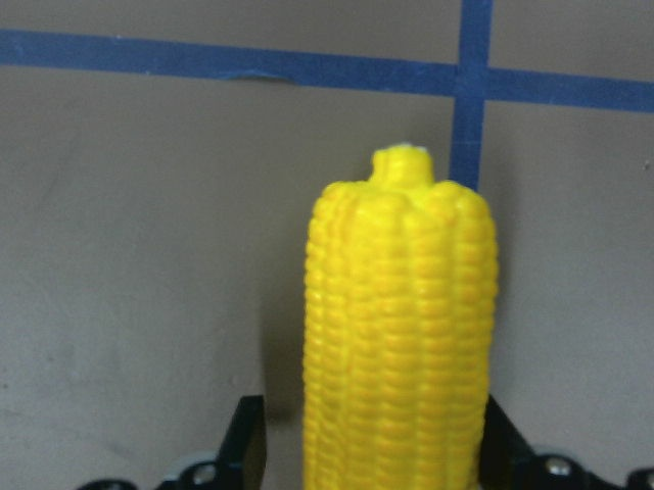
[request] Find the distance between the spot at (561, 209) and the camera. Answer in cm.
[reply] About 15.7 centimetres.
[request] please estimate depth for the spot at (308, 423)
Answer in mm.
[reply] About 132 millimetres.
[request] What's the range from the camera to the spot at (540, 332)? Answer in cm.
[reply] About 16.3 centimetres.
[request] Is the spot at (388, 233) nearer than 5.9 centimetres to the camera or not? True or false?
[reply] False.
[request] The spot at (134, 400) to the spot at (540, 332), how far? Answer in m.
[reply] About 0.138 metres.
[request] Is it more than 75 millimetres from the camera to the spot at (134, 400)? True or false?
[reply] True.
